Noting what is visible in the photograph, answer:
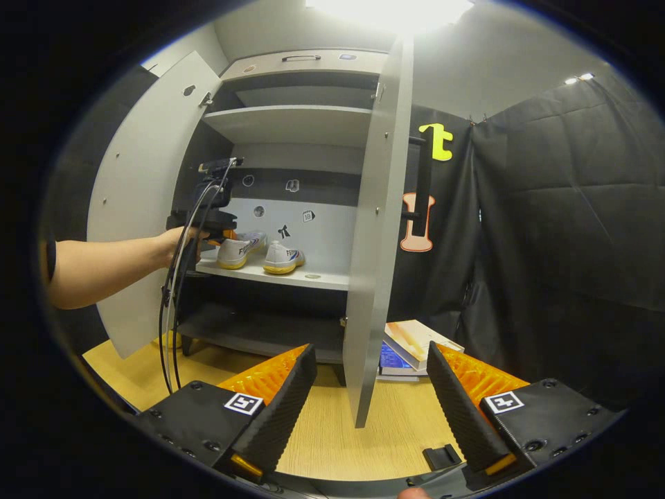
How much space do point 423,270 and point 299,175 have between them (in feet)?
2.481

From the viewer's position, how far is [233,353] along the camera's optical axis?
555 mm

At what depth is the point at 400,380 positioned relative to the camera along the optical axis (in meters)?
0.555

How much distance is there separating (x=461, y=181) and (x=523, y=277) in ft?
2.152

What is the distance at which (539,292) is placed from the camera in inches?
20.50

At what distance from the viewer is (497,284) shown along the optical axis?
783mm

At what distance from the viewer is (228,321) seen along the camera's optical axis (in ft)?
1.839

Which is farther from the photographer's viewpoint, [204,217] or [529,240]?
[529,240]

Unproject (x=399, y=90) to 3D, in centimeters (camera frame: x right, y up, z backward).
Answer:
(6.2, 20.0, -17.5)

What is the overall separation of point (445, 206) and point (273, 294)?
3.001 ft

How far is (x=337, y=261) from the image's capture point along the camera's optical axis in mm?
716

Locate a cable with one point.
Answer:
(176, 312)

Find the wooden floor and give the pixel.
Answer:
[329,430]

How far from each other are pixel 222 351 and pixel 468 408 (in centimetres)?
69.4

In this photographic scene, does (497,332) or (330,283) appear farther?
(497,332)

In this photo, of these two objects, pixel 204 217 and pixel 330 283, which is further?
pixel 330 283

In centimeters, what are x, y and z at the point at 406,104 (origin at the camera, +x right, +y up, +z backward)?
(6.8, 17.2, -17.4)

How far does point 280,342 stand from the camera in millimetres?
496

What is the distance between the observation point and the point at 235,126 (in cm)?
50.7
